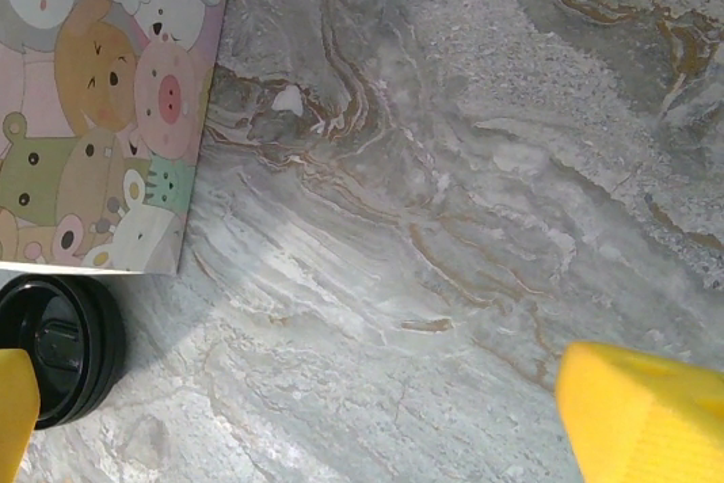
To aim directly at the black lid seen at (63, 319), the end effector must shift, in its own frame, down.
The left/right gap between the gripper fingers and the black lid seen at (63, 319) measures 14.2 cm to the left.
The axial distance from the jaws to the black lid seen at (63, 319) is 18.7 cm.
